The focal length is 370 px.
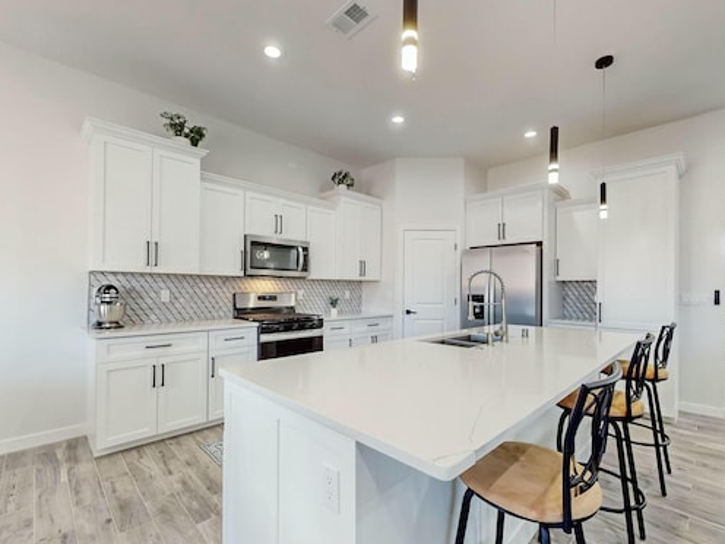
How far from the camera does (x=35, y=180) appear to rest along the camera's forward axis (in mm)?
3138

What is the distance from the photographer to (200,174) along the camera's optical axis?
3.60 metres

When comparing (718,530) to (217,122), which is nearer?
(718,530)

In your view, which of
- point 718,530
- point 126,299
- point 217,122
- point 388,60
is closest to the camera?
point 718,530

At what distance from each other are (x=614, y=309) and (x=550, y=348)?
226 cm

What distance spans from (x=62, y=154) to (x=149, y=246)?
98cm

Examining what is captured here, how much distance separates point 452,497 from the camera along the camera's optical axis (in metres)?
1.25

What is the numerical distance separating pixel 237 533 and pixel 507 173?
504cm

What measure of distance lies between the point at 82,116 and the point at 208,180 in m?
1.02

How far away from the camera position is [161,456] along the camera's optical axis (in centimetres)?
278

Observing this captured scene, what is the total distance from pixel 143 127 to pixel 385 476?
12.5 ft

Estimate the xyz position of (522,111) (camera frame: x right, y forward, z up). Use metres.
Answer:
(1.62, 3.58, 1.59)

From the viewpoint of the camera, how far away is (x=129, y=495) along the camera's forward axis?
2.28 meters

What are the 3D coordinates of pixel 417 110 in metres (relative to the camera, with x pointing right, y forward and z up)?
(0.57, 3.67, 1.60)

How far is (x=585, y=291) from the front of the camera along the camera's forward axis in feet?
13.8

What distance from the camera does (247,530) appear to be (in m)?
1.38

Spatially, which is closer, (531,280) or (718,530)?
(718,530)

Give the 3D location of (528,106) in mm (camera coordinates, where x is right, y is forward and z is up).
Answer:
(1627, 3471, 1600)

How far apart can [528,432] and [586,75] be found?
9.54 feet

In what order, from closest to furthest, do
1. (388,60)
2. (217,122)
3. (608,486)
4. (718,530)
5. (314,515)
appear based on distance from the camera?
(314,515)
(718,530)
(608,486)
(388,60)
(217,122)

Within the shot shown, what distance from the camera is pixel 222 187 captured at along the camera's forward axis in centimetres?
379

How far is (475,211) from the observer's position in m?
4.73
